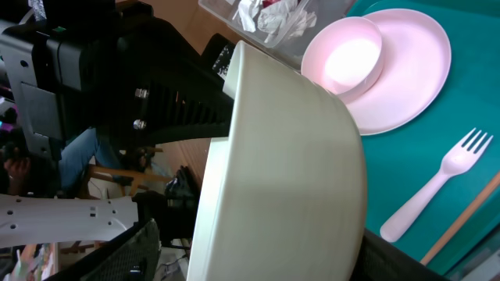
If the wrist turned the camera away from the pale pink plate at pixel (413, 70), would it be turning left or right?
left
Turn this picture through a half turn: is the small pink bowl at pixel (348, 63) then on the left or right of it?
left
